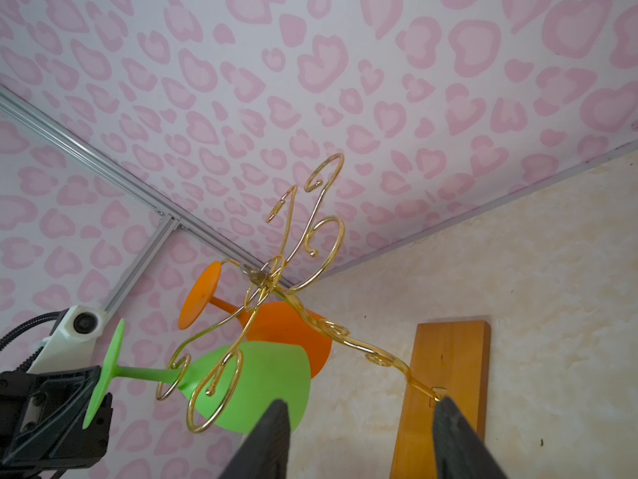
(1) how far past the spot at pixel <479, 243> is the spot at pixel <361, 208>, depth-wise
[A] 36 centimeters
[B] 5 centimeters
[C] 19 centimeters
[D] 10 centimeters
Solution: [C] 19 centimeters
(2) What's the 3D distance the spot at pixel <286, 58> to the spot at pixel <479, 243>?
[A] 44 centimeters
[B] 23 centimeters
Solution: [A] 44 centimeters
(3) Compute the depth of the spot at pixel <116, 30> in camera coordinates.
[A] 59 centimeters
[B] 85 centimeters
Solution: [A] 59 centimeters
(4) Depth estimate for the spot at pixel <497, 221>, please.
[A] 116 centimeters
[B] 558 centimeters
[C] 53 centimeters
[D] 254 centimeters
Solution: [C] 53 centimeters
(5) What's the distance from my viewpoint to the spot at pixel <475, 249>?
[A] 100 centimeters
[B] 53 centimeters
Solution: [B] 53 centimeters
